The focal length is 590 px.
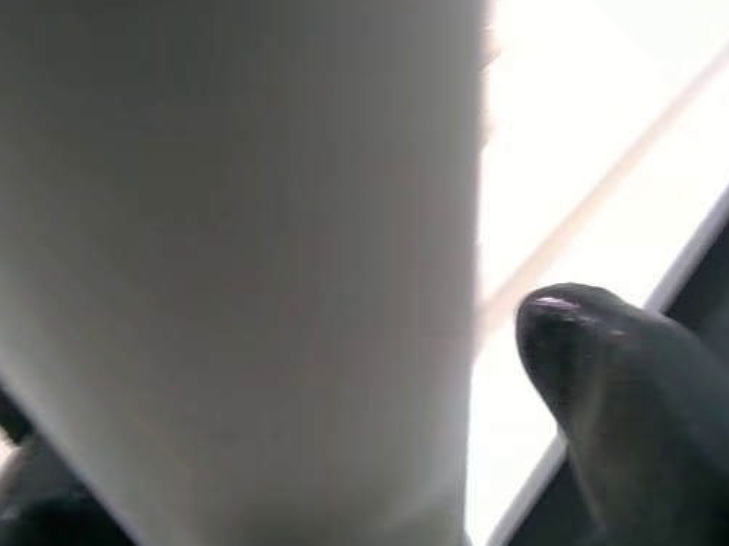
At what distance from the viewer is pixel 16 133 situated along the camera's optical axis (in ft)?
0.119

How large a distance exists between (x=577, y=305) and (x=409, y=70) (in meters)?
0.054

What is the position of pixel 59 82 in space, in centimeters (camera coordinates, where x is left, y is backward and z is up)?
(1.9, -3.5, 1.2)

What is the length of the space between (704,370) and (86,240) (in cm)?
6.6

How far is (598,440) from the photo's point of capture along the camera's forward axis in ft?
0.244

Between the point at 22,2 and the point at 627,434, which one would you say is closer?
the point at 22,2

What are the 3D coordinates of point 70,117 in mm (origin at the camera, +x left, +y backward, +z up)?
(18, -36, 10)

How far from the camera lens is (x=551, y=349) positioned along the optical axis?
87mm

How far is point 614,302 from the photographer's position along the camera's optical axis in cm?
8.5

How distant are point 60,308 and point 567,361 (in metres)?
0.066

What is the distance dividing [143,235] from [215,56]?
0.013m

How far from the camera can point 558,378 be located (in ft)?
0.279

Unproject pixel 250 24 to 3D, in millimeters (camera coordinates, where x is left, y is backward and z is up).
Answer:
(7, -35, 15)

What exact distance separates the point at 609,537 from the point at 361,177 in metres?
0.062

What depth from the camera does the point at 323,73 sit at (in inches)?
1.51

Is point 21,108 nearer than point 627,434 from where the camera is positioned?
Yes

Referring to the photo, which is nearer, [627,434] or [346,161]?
[346,161]

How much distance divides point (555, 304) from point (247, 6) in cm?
6.8

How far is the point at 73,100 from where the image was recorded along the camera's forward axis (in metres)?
0.035

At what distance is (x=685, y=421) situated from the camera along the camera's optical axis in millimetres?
65

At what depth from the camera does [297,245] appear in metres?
0.042
